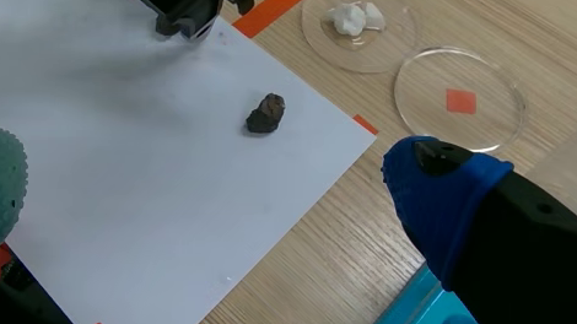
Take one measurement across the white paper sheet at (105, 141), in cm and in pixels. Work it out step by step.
Actual span ≈ 20.8 cm
Opposite edges: (9, 238), (225, 22)
Span in pixels = √((225 - 9)² + (238 - 22)²) = 305 px
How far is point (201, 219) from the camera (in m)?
0.29
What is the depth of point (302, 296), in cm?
27.2
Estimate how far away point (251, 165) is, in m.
0.31
